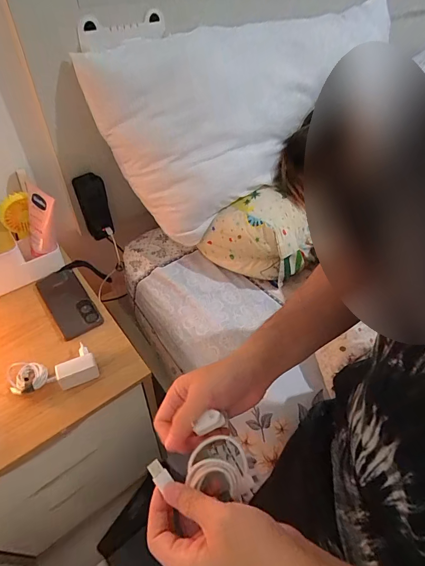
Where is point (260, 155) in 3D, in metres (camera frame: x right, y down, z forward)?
(0.096, -0.254, 0.683)

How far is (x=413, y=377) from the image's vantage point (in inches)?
11.57

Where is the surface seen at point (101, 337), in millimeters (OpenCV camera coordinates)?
(-203, 100, 628)

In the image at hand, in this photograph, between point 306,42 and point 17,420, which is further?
point 306,42

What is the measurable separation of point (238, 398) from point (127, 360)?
0.292m

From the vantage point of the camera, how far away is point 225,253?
2.362 feet

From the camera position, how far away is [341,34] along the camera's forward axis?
789mm

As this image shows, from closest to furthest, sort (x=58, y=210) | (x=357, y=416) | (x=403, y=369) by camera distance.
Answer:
(x=403, y=369) → (x=357, y=416) → (x=58, y=210)

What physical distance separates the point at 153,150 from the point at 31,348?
41.9 cm

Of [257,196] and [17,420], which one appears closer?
[17,420]

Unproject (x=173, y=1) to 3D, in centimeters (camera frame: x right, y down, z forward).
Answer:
(-7.2, -51.3, 62.5)

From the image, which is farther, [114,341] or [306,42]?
[306,42]

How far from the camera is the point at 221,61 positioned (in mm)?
655

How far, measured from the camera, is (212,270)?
0.760 meters

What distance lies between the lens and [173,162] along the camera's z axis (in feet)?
2.070

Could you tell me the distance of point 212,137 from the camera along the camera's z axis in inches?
24.81

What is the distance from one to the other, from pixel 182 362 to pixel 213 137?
0.438 metres

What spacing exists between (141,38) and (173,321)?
506 millimetres

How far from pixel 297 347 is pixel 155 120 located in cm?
44.5

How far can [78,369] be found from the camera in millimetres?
550

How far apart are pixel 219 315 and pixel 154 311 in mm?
153

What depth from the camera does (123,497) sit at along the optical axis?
36.20 inches

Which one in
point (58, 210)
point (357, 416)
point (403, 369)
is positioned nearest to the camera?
point (403, 369)
